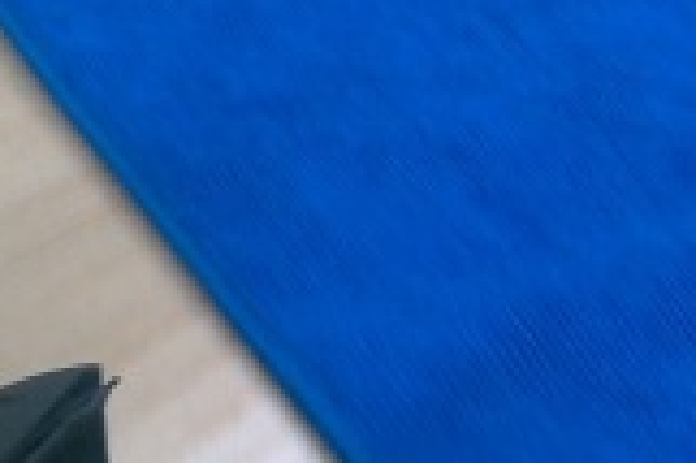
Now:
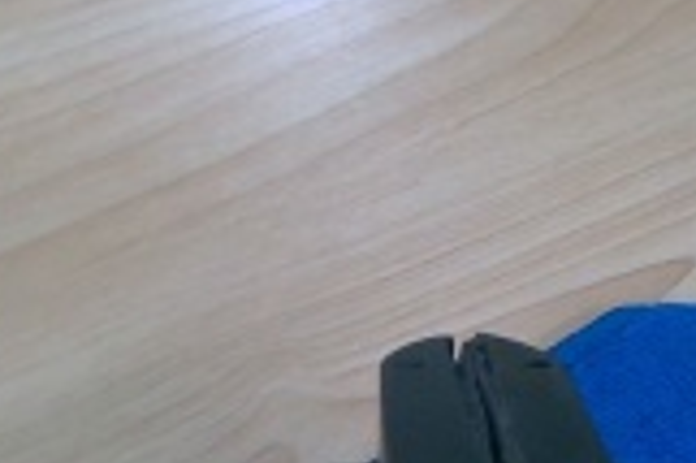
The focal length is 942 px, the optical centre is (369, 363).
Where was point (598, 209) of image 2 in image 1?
out of view
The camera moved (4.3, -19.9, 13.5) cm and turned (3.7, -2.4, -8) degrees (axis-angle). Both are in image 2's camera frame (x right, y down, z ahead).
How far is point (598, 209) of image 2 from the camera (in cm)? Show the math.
Same point in image 1: out of view, so can't triangulate
Depth ≈ 20.4 cm
